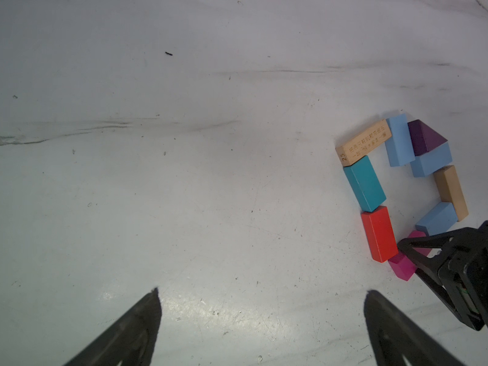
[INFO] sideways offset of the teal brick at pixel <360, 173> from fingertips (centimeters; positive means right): 12.8
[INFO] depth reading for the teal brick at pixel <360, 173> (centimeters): 24.5
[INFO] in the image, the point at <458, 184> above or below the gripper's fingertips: above
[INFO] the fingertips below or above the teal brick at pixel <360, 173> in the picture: below
